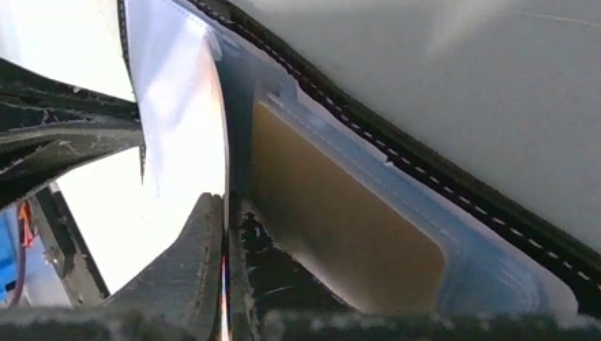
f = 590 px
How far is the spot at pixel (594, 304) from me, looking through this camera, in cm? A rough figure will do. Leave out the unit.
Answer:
9
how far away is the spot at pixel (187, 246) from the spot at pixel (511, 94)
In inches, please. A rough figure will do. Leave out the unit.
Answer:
2
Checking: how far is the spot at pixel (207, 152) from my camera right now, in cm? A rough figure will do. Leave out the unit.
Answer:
17
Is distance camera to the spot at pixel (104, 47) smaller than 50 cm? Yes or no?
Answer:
Yes.
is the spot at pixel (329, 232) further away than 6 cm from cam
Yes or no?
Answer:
Yes.
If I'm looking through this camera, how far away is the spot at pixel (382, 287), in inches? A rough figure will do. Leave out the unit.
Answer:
5
